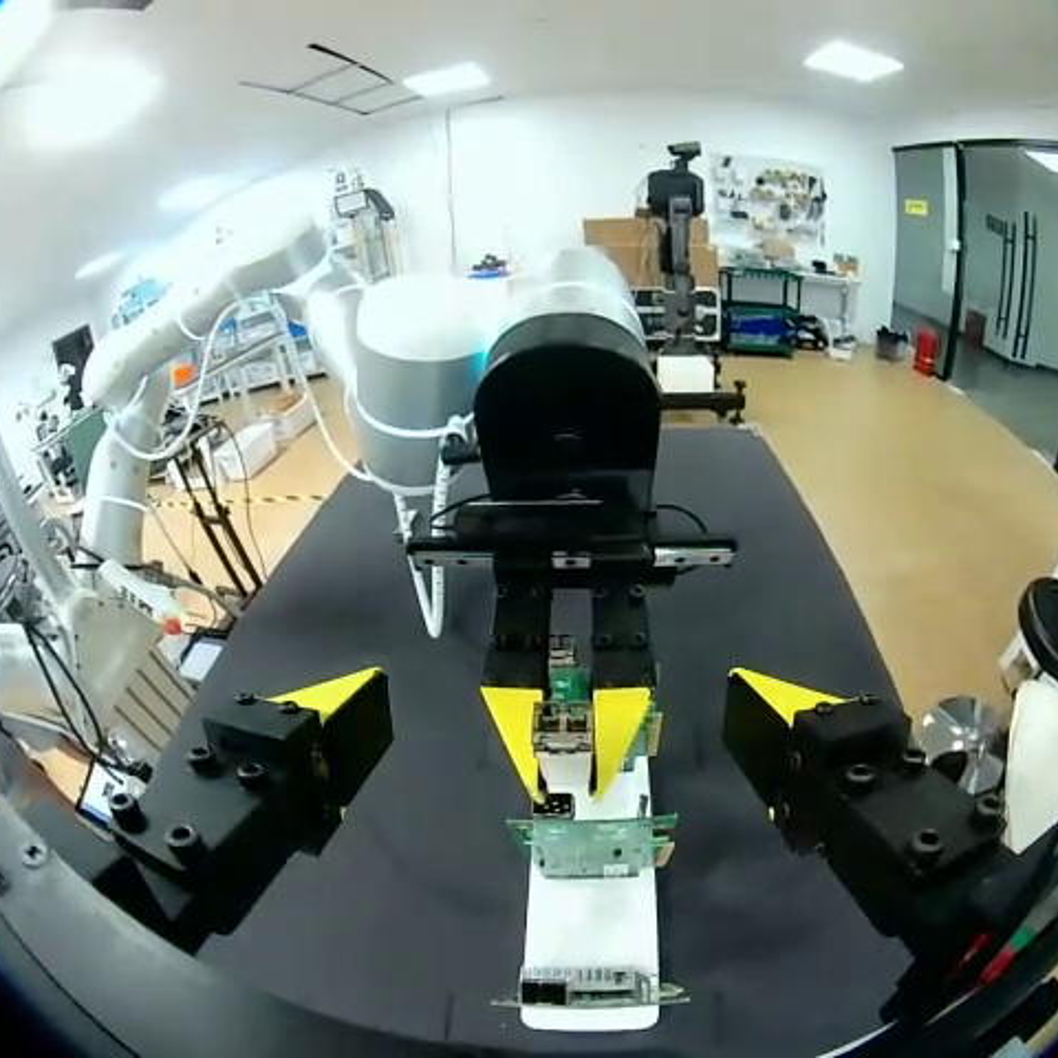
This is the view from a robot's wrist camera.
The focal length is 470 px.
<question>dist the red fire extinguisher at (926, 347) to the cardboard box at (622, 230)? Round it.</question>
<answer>2.80 m</answer>
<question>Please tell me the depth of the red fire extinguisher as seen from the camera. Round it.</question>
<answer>3.01 m</answer>
